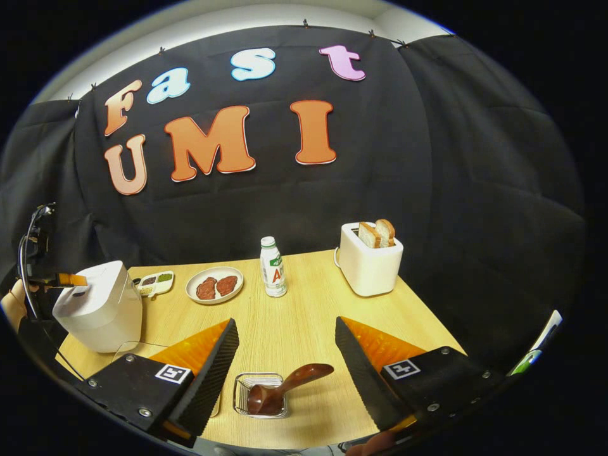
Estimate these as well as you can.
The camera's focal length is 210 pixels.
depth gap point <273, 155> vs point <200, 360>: 63.4 centimetres
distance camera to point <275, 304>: 50.7 centimetres
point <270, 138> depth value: 68.1 centimetres
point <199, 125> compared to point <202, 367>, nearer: point <202, 367>
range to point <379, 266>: 45.1 centimetres
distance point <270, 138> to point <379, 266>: 61.0 centimetres
